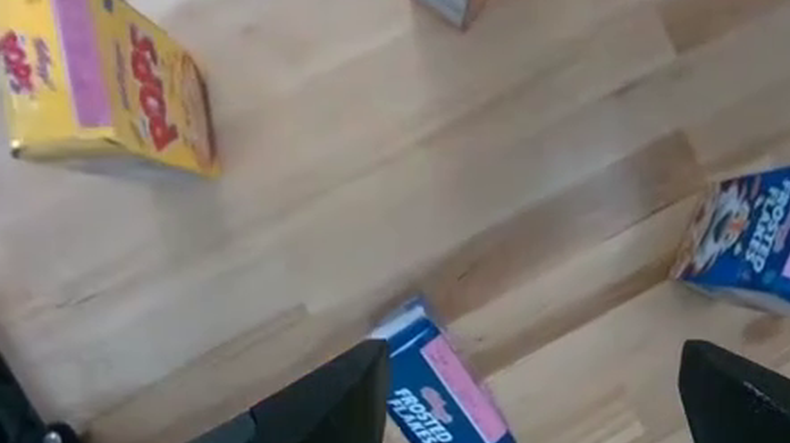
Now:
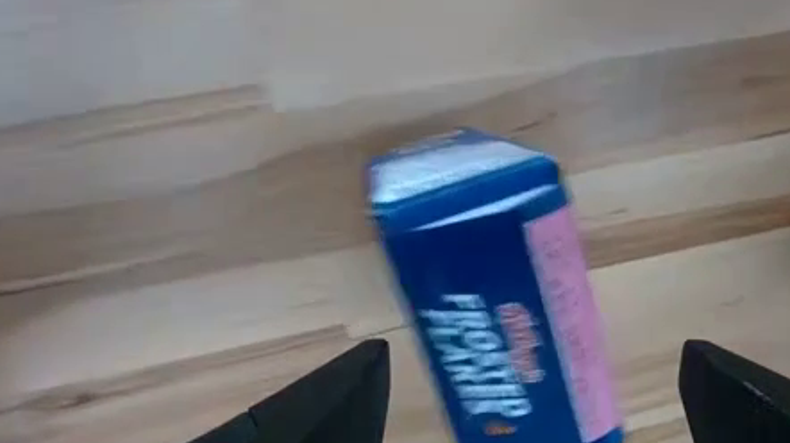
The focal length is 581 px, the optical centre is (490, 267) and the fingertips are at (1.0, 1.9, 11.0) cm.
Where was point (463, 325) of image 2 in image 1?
[407, 403]
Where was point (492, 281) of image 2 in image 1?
[417, 377]
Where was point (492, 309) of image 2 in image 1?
[418, 393]
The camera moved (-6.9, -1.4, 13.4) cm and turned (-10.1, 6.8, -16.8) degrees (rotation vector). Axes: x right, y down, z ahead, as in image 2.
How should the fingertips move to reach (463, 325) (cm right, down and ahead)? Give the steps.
In image 1: (407, 403)
Lens distortion: small
Corrected for the turn = (407, 403) rotated by (10.1, -6.8, 16.8) degrees = (317, 262)
Shift in x = 317 - 463 = -146 px
Pixels from centre = 317 - 490 = -173 px
Depth = (focal length * move right - pixels from centre * move ahead) / shift = (581 * (-6.9) - (-173) * 13.4) / (-146) = (-4008.9 - (-2318.2)) / (-146) = -1690.7 / (-146) = 11.6 cm
Right of the camera = (x - centre x) * depth / focal length = (463 - 490) * 11.6 / 581 = -0.5 cm
Down from the camera = (y - centre y) * depth / focal length = (325 - 267) * 11.6 / 581 = 1.2 cm
Offset = (right, down, depth) - fingertips = (-0.5, 1.2, 11.6) - (1.0, 1.9, 11.0) = (-1.5, -0.7, 0.6) cm
Between the fingers? maybe
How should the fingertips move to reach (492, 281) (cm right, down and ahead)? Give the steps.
In image 1: (417, 377)
Lens distortion: small
Corrected for the turn = (417, 377) rotated by (10.1, -6.8, 16.8) degrees = (334, 240)
Shift in x = 334 - 492 = -158 px
Pixels from centre = 334 - 490 = -156 px
Depth = (focal length * move right - pixels from centre * move ahead) / shift = (581 * (-6.9) - (-156) * 13.4) / (-158) = (-4008.9 - (-2090.4)) / (-158) = -1918.5 / (-158) = 12.1 cm
Right of the camera = (x - centre x) * depth / focal length = (492 - 490) * 12.1 / 581 = 0.0 cm
Down from the camera = (y - centre y) * depth / focal length = (281 - 267) * 12.1 / 581 = 0.3 cm
Offset = (right, down, depth) - fingertips = (0.0, 0.3, 12.1) - (1.0, 1.9, 11.0) = (-1.0, -1.6, 1.1) cm
Between the fingers? no
